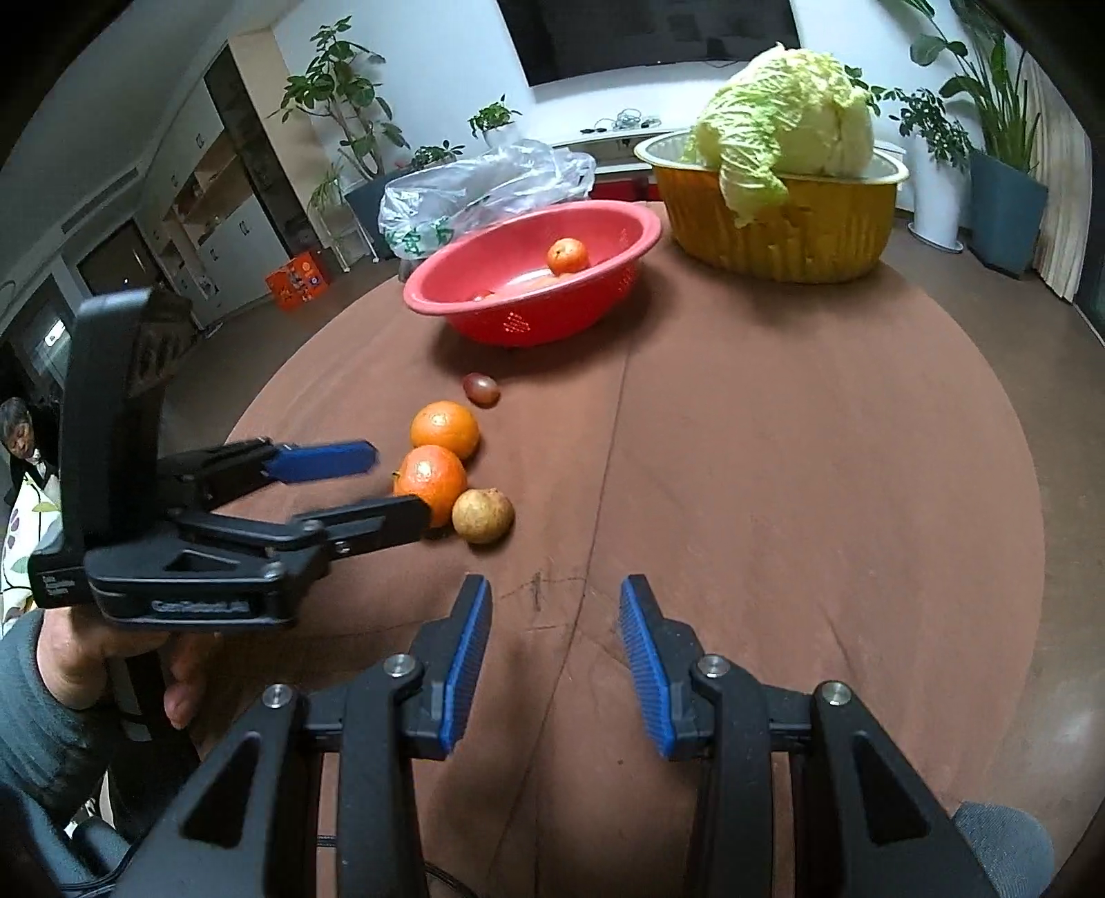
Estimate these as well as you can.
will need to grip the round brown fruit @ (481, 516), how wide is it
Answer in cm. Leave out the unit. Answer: 2.7
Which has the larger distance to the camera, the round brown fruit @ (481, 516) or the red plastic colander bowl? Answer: red plastic colander bowl
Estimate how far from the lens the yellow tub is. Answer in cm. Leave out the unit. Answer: 22.0
